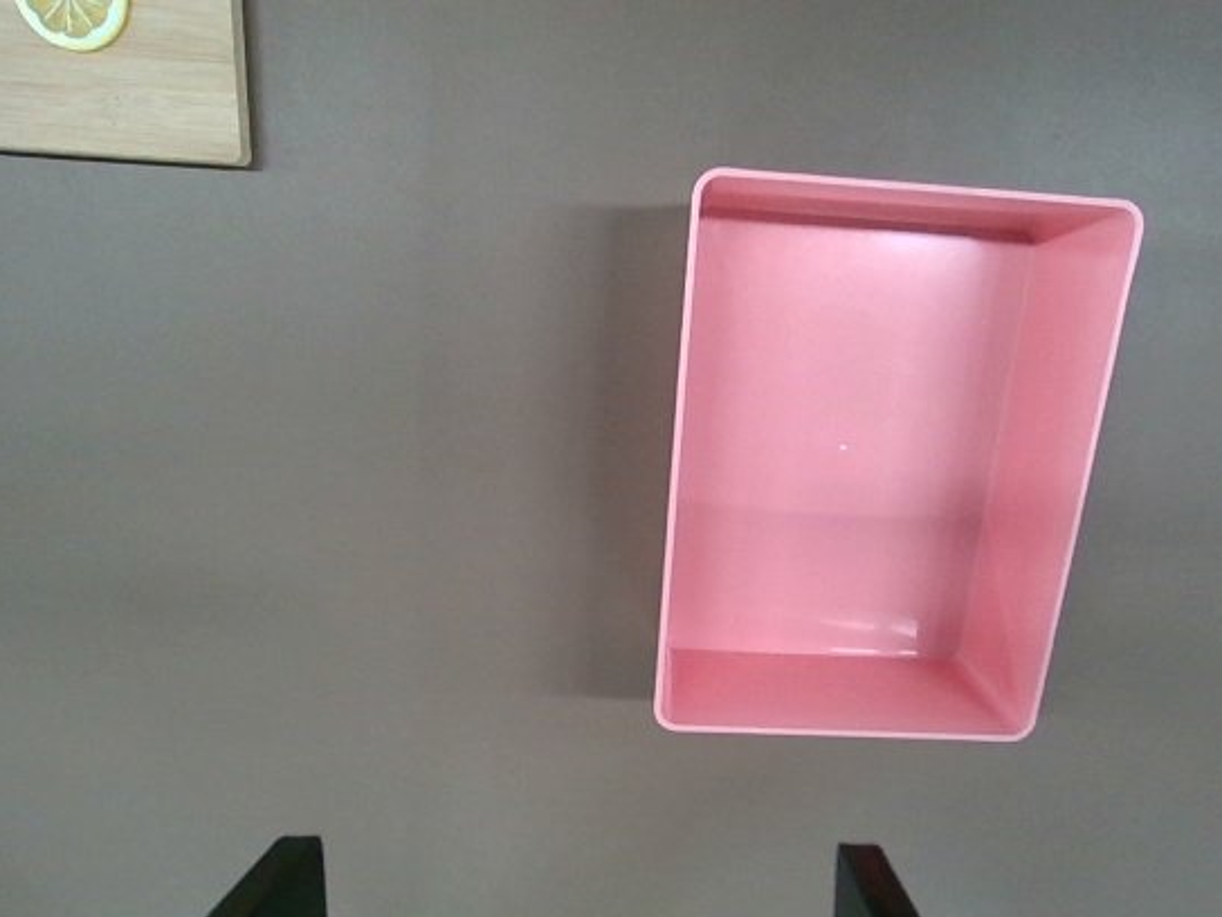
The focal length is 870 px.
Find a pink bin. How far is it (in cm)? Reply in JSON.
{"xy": [897, 347], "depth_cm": 56.7}
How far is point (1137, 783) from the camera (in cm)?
67.4
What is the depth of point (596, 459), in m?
0.582
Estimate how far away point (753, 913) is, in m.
0.698
